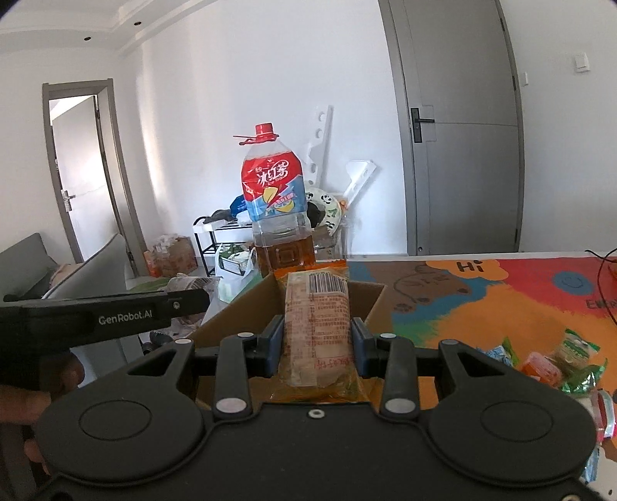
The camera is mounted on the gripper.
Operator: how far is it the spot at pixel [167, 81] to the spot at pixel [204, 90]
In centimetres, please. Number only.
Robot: 46
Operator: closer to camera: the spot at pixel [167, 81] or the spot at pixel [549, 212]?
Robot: spot at pixel [549, 212]
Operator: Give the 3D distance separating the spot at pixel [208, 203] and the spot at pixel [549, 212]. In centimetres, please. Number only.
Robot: 252
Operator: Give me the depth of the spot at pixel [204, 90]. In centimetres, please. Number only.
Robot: 191
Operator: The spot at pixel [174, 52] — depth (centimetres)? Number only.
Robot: 181
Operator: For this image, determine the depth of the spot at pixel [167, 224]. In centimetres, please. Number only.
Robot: 254
